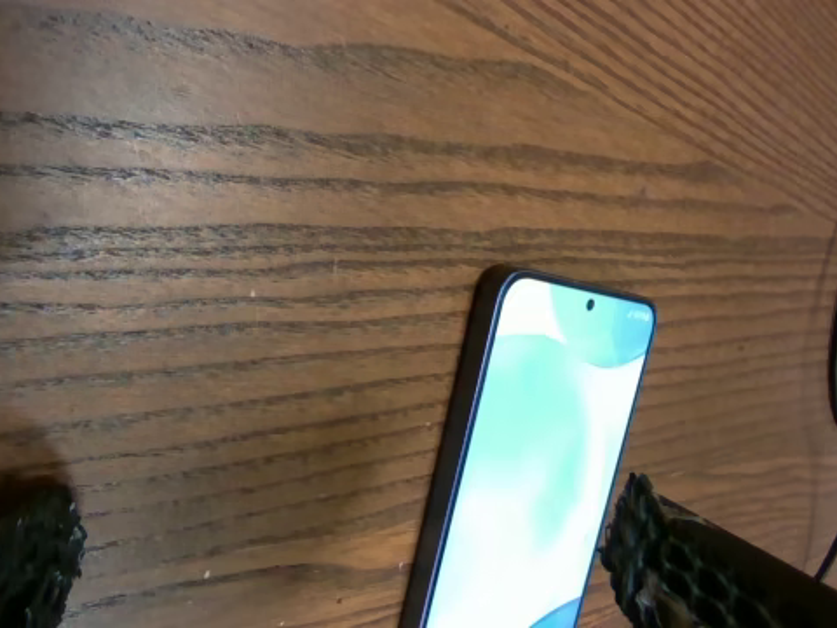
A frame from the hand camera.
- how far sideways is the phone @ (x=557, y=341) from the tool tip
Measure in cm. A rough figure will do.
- Approximately 6 centimeters right.
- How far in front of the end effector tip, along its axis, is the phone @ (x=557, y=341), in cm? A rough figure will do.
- Something like 6 centimeters.
